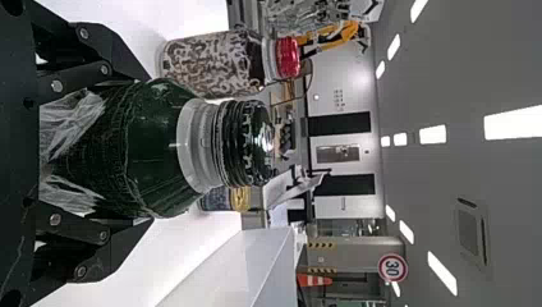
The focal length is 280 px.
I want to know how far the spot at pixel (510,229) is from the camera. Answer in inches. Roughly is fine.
The camera is 112 in from the spot at pixel (510,229).
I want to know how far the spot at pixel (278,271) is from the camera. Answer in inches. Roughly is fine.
The camera is 18 in from the spot at pixel (278,271).
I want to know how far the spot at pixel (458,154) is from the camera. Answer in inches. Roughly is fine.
The camera is 156 in from the spot at pixel (458,154).
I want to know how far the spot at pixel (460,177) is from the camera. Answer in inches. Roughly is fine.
The camera is 154 in from the spot at pixel (460,177).
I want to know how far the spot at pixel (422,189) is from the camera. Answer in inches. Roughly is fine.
The camera is 225 in from the spot at pixel (422,189).
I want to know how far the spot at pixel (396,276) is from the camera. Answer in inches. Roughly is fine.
The camera is 178 in from the spot at pixel (396,276).
